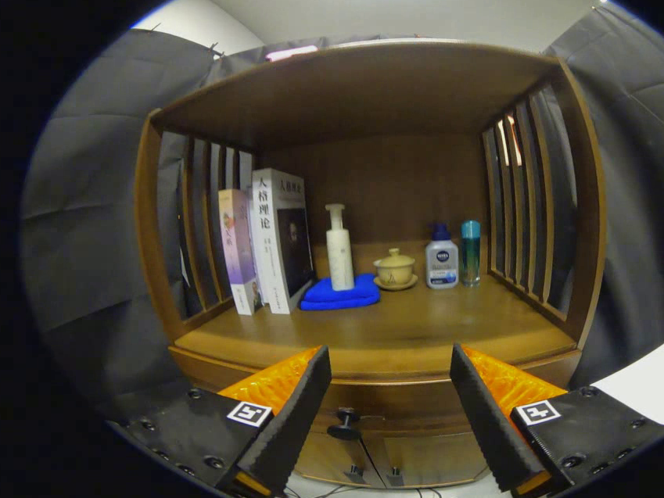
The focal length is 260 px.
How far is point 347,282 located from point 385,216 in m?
0.19

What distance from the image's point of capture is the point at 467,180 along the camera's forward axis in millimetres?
482

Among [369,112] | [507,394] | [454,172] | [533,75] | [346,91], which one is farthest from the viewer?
[454,172]

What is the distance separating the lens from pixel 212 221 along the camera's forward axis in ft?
1.45

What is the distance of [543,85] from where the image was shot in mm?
177

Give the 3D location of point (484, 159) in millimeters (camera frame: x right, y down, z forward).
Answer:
(320, -231, 454)

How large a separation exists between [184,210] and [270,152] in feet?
0.98

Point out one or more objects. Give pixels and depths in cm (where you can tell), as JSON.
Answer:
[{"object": "drawer knob", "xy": [346, 428]}, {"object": "countertop", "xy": [389, 332], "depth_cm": 31.3}]

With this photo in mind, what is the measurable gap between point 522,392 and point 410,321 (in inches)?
10.78

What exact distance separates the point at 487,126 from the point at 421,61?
0.968 ft

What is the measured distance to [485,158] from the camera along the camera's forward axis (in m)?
0.45

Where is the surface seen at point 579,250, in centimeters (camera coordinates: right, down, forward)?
(25.6, 0.2, 17.5)

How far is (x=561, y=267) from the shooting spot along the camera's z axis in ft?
2.51

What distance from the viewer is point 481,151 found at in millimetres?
458

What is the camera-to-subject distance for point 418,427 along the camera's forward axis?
0.720 ft

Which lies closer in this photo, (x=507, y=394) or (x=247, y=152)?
(x=507, y=394)

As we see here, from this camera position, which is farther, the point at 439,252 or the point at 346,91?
the point at 439,252

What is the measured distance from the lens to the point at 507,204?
376 mm
